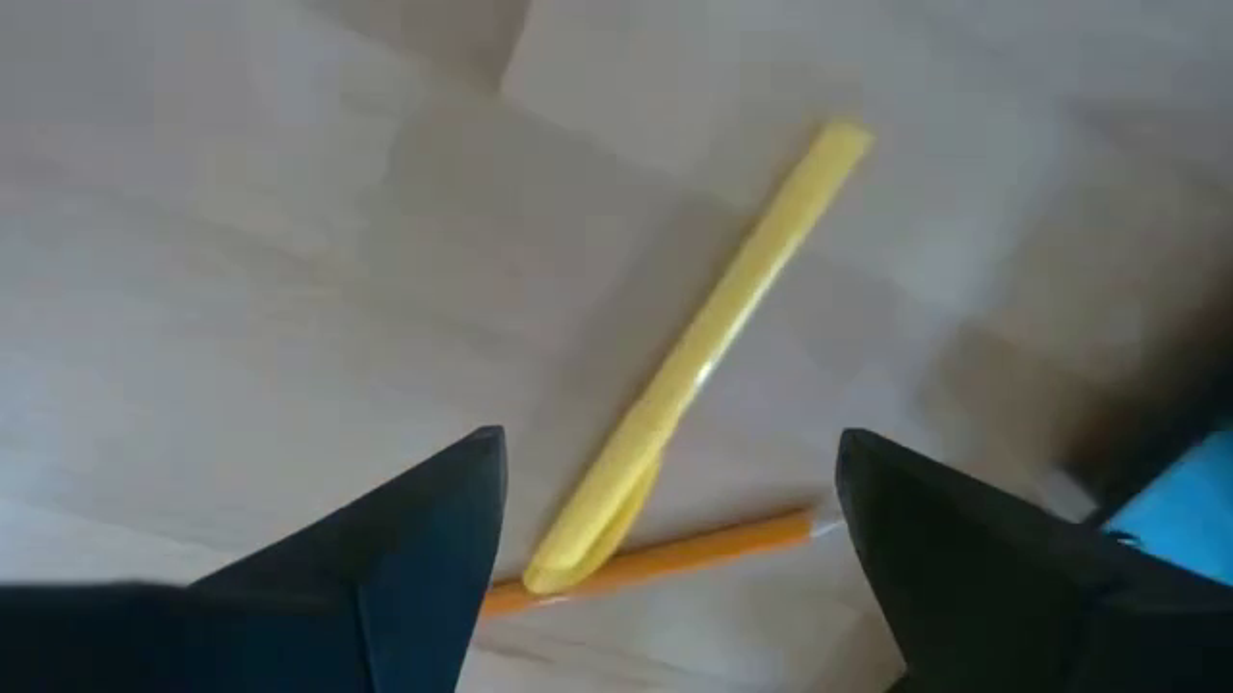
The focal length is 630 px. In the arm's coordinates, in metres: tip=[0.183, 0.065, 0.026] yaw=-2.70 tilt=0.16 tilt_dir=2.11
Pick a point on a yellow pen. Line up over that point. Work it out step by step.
Yellow pen: at (702, 347)
Where the gripper would land: (660, 336)
Error right in the picture ≈ 0.009 m
Error up in the picture ≈ -0.002 m
Picture right, in the arm's axes = (cos(yaw), sin(yaw)) = (cos(-2.70), sin(-2.70)) = (-0.904, -0.427)
Picture up, in the arm's axes = (-sin(yaw), cos(yaw)) = (0.427, -0.904)
Move = error right × picture right + error up × picture up = 0.009 × (-0.904, -0.427) + (-0.002) × (0.427, -0.904) = (-0.009, -0.002) m
New position = tip + move = (0.183, 0.065) + (-0.009, -0.002) = (0.174, 0.063) m
Distance to move = √((-0.009)² + (-0.002)²) = 0.009 m
Lined up before moving (within 0.02 m)? 0.009 < 0.02, so yes
